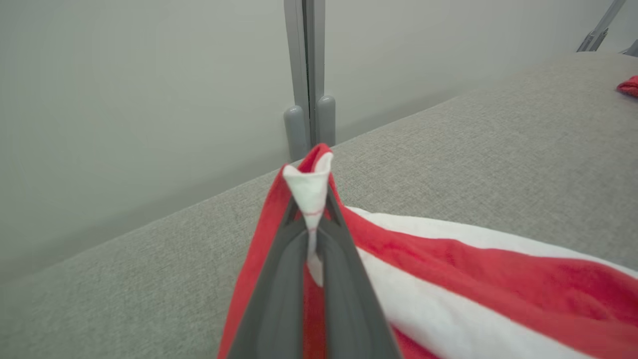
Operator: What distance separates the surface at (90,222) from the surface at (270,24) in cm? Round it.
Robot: about 46 cm
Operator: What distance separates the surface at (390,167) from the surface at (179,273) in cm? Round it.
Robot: about 16 cm
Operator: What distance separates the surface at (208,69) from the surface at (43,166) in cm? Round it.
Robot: about 28 cm
